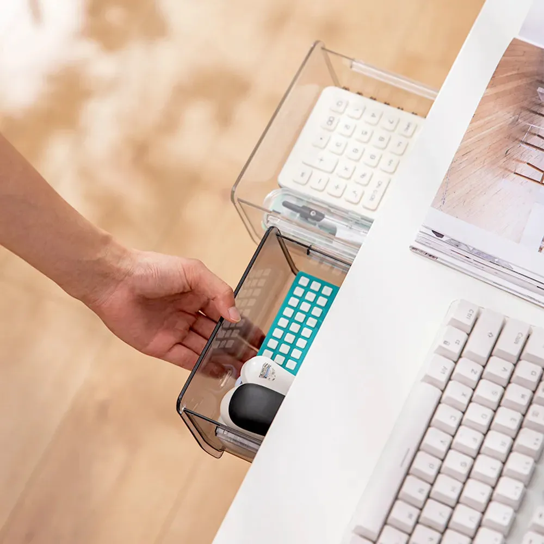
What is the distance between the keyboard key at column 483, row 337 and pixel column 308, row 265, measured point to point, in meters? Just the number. 0.201
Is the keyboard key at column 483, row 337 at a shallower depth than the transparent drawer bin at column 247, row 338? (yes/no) yes
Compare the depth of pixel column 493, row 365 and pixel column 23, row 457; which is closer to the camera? pixel column 493, row 365
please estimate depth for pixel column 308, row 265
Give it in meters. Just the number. 0.872
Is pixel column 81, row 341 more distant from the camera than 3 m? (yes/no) no
